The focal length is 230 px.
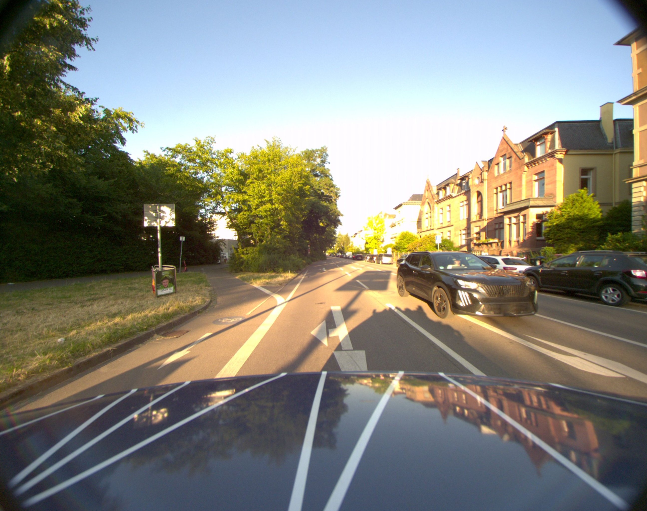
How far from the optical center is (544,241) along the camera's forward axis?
2002 cm

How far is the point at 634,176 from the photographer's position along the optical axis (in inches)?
541

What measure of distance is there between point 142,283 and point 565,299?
18.7 metres

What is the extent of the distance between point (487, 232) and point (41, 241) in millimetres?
38635

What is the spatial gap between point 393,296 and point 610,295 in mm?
6048

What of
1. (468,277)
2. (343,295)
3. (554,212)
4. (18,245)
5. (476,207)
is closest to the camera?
(468,277)

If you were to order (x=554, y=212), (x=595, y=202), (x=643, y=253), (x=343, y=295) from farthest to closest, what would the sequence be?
(x=595, y=202) > (x=554, y=212) > (x=643, y=253) > (x=343, y=295)

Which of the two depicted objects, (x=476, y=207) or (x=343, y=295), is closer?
(x=343, y=295)

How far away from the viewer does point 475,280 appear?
16.0ft

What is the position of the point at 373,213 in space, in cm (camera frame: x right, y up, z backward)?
(1541, 1398, -7230)

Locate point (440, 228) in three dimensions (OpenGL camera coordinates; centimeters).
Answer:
(1993, 501, -3904)

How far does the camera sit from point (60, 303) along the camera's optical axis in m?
7.20

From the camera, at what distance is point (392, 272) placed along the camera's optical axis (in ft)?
60.5

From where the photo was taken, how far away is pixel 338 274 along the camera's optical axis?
59.2ft

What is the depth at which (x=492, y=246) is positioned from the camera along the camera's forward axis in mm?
24695

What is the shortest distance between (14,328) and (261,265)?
1273 centimetres

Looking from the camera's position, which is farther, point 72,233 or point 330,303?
point 72,233

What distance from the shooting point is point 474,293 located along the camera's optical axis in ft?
14.9

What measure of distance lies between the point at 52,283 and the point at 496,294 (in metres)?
20.5

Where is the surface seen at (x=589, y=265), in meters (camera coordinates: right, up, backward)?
(8.51, -0.24, -7.30)

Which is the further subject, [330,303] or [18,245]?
[18,245]

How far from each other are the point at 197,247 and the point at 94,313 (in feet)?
83.7

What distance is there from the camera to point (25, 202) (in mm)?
11065
